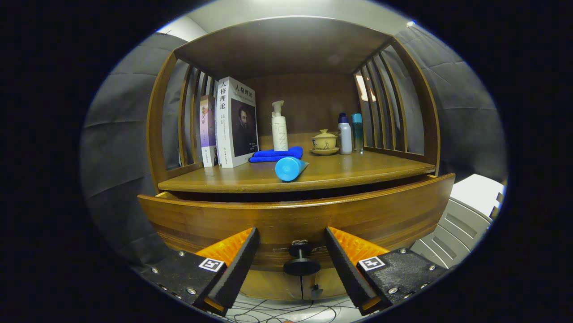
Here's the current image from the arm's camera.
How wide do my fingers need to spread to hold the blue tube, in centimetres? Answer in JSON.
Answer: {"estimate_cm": 3.3}
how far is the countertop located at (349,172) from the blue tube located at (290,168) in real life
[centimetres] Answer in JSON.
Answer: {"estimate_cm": 9.3}
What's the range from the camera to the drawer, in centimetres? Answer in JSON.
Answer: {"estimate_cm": 13.7}
